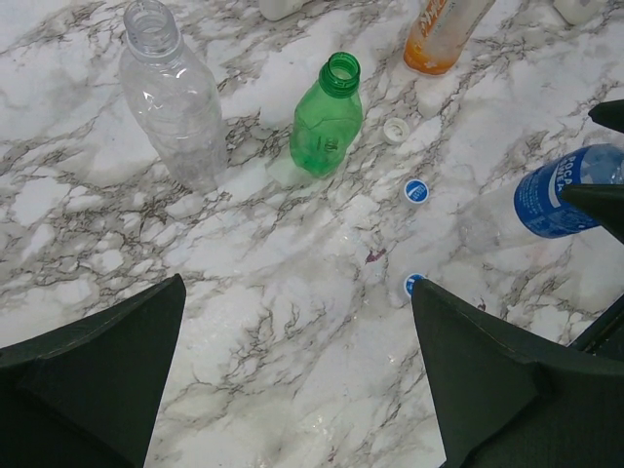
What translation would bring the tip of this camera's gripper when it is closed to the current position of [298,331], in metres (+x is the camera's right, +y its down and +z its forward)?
(-0.010, 0.075, 0.242)

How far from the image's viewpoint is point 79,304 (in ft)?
1.210

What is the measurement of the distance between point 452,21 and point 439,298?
376 millimetres

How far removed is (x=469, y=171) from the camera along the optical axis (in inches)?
17.98

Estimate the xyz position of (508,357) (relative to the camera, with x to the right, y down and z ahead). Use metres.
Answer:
(0.039, 0.024, 0.076)

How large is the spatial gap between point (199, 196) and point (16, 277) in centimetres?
19.1

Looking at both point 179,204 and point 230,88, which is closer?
point 179,204

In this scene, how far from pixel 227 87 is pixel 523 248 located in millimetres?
391

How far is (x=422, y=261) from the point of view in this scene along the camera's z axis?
42.4 cm

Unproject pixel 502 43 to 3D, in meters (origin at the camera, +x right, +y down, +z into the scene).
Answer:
(0.251, -0.261, 0.506)

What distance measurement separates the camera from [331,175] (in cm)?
43.3

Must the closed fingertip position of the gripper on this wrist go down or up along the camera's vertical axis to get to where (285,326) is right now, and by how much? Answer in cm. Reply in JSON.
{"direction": "down", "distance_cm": 7.0}

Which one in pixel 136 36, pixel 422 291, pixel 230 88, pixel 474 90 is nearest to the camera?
pixel 422 291

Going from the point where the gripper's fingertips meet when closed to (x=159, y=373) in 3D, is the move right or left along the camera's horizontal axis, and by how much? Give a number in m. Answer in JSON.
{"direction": "left", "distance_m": 0.045}

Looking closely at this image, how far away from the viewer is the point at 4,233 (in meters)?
0.374

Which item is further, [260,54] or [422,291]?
[260,54]

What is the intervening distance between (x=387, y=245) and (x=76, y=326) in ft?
1.169

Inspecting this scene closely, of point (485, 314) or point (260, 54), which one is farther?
point (260, 54)

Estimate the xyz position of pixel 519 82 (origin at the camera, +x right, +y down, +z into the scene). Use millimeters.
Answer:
(267, -205, 495)

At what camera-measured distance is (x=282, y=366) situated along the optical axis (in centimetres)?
38.1

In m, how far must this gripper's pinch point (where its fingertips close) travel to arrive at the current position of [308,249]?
0.262

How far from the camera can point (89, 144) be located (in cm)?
40.4

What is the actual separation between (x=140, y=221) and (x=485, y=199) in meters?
0.364

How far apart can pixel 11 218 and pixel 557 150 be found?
627mm

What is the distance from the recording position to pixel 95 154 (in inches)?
15.85

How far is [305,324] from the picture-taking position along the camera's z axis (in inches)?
15.48

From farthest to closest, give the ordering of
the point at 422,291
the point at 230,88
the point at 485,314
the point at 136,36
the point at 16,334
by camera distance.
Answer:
the point at 230,88 → the point at 16,334 → the point at 136,36 → the point at 422,291 → the point at 485,314
